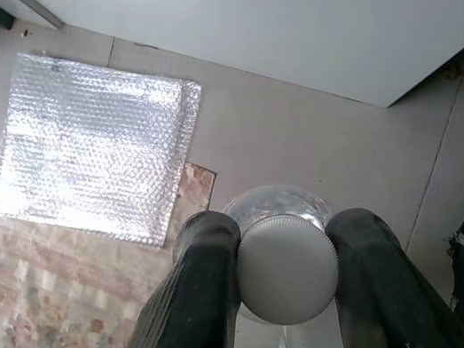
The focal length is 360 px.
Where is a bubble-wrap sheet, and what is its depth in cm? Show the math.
Position in the image: (96, 137)
Edges: (4, 132), (182, 165)
Span in pixels = sqrt((182 - 4)**2 + (165 - 132)**2) = 181 px
Physical span ~ 32.0 cm
Distance = focal length * physical span / span in pixels = 360 * 32.0 / 181 = 63.6 cm
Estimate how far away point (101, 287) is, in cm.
65.9
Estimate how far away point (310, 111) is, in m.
0.608
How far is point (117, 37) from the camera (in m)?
0.605
